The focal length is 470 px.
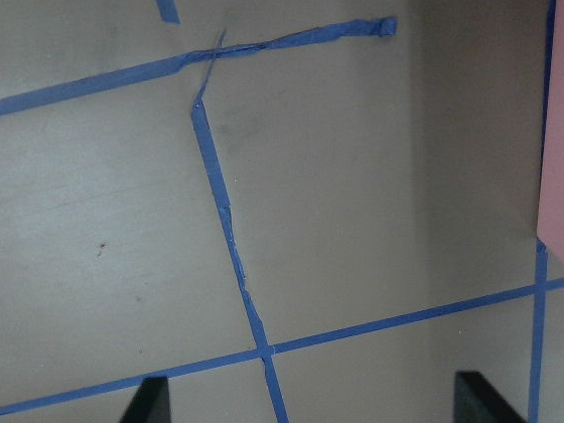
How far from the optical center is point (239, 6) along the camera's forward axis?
280mm

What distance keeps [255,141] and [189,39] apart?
75 millimetres

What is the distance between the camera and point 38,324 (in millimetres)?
355

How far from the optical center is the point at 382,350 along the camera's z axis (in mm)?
399

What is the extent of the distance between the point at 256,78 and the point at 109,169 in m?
0.115

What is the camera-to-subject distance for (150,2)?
274 millimetres

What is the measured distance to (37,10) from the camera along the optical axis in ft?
0.885

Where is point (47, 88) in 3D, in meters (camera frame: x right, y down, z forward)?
(-0.145, -0.077, 0.287)

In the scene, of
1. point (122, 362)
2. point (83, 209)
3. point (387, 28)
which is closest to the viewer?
point (387, 28)

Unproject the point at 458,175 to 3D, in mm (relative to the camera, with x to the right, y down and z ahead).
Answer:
(127, -26, 340)

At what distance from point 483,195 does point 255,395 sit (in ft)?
0.820

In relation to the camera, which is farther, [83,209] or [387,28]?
[83,209]

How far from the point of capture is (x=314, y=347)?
391 millimetres

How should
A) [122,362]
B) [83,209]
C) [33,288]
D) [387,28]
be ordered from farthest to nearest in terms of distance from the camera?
1. [122,362]
2. [33,288]
3. [83,209]
4. [387,28]

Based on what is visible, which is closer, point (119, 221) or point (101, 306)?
point (119, 221)

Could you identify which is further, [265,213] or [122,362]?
[122,362]

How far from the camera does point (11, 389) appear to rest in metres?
0.378

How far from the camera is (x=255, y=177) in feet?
1.066

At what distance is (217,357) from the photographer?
385mm

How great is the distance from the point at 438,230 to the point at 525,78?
119mm

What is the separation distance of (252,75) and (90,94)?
102 mm

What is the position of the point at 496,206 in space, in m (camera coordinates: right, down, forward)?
(0.160, -0.003, 0.353)

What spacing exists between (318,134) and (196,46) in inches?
3.78
